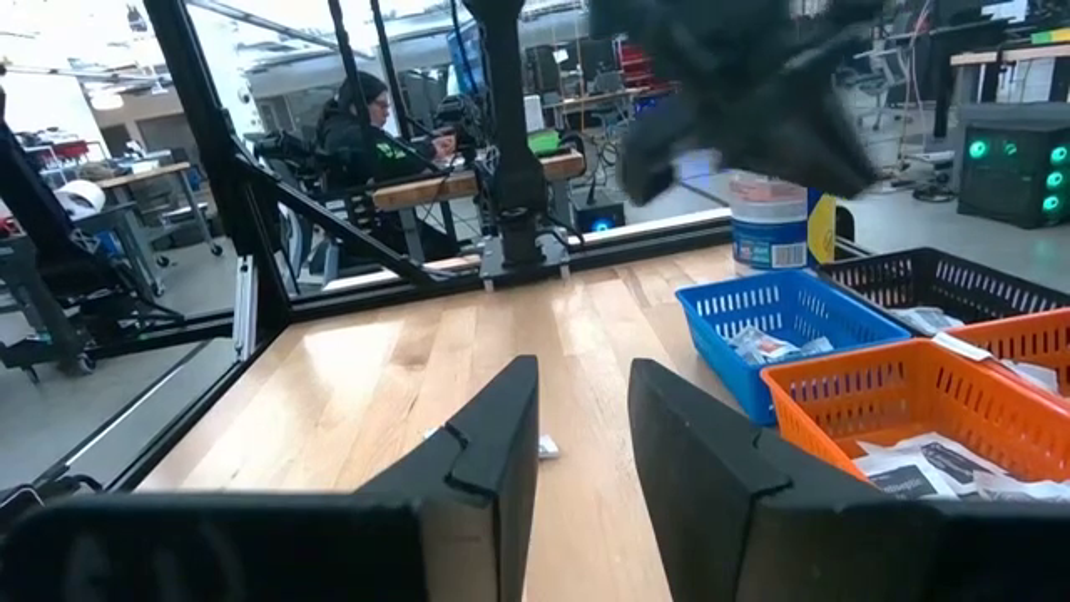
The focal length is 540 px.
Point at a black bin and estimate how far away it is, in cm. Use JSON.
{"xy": [920, 276], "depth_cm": 50.3}
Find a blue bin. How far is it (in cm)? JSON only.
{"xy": [781, 301], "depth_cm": 50.4}
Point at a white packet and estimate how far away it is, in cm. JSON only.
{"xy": [900, 474], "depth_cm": 30.8}
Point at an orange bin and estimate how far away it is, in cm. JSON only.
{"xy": [881, 393], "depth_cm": 36.3}
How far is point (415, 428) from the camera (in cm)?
46.5
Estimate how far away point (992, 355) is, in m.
0.329
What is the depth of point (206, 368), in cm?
62.1
